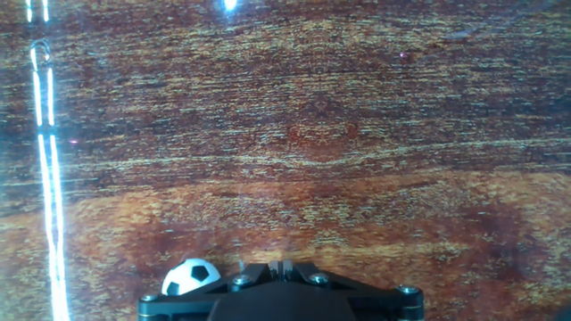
(1) What distance separates pixel (232,21) from the camera?
Solution: 26.3 cm
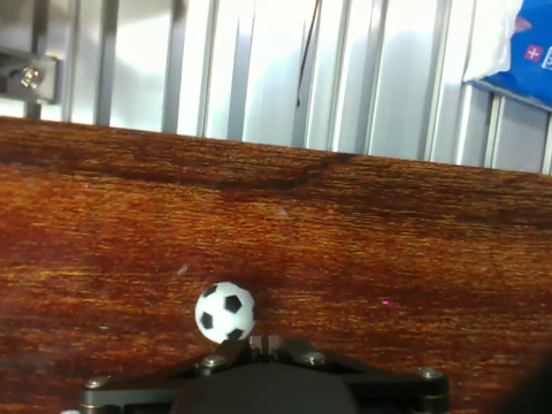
(2) What distance separates pixel (184,331) from the camera?
Solution: 32.6 cm
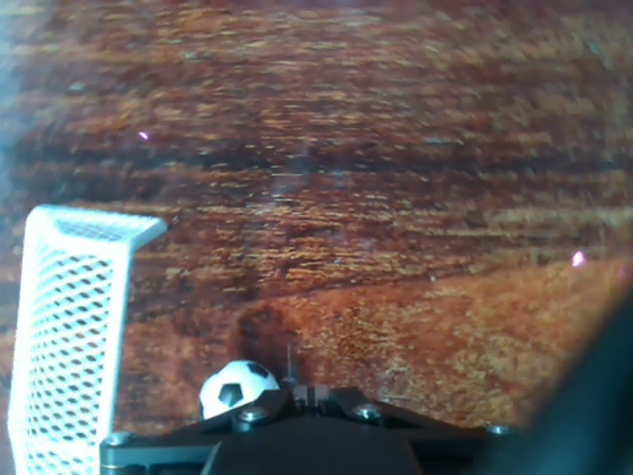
(3) What distance separates pixel (542,203) from the camera?
Solution: 27.3 cm
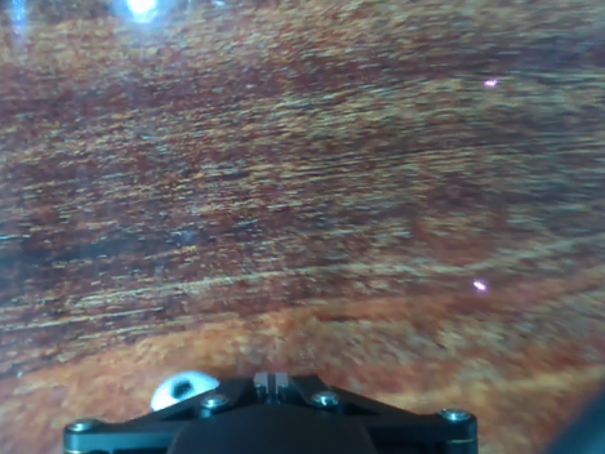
(4) What distance separates pixel (234,297) from the camera?
Solution: 27.8 cm
